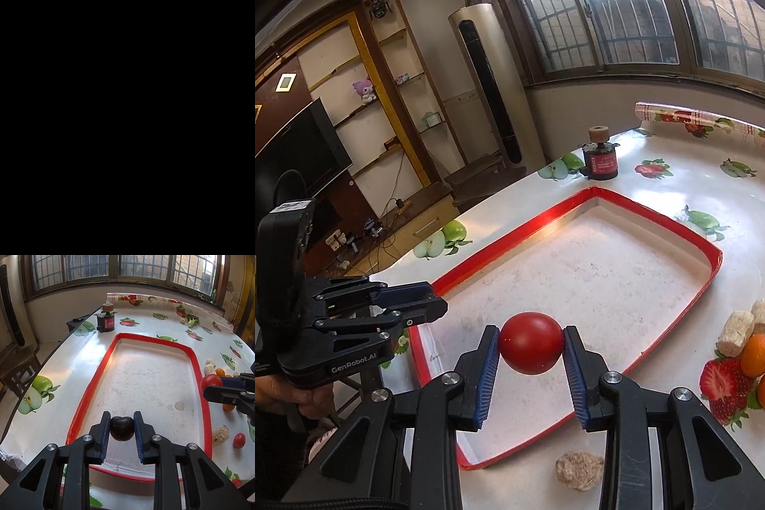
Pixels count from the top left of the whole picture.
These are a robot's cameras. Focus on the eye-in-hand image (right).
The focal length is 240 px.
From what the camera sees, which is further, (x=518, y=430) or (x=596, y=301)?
(x=596, y=301)

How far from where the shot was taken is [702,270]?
19.2 centimetres

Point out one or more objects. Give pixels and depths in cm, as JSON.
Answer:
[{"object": "red tomato", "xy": [531, 342], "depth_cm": 10.1}]

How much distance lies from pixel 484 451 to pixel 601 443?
0.094m

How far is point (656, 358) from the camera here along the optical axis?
15.9 centimetres

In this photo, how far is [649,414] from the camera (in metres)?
0.055

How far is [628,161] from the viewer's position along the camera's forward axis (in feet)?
1.340

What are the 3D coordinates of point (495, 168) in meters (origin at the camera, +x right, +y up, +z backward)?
(-0.106, 0.574, -1.532)

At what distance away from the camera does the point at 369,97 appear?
1.353 meters

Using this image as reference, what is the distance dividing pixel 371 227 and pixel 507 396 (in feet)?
6.047

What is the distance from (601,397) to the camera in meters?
0.066

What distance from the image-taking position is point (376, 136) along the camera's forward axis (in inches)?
62.96

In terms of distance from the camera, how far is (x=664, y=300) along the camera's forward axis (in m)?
0.191

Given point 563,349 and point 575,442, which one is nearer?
point 563,349

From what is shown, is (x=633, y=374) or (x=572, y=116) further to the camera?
(x=572, y=116)

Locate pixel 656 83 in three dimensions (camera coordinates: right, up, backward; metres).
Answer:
(0.771, 0.972, -0.892)

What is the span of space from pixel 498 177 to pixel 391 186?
3.729 feet

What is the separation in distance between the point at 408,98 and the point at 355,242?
1249mm
